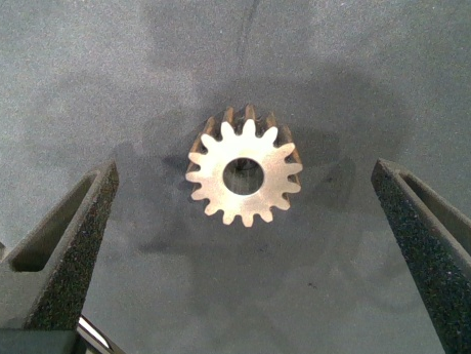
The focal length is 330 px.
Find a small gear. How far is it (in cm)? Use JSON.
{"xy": [245, 168], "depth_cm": 12.8}
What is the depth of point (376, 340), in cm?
18.3
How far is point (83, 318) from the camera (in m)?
0.20
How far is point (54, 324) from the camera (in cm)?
7.6
